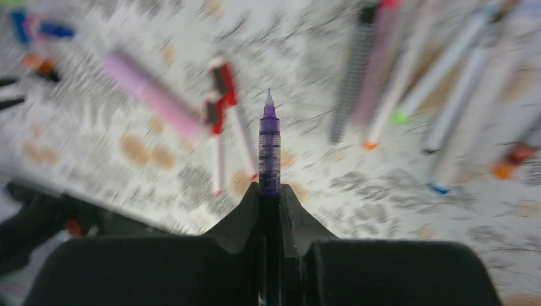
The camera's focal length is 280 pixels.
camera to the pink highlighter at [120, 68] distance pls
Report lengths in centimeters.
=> about 24.2 cm
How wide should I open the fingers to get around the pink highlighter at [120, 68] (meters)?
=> about 0.022 m
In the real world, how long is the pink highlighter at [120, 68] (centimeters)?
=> about 11.0 cm
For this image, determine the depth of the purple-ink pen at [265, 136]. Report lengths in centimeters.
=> about 11.9 cm
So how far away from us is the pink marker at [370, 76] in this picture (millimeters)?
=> about 183 mm
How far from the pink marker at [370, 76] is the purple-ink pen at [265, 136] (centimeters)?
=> about 10.4 cm
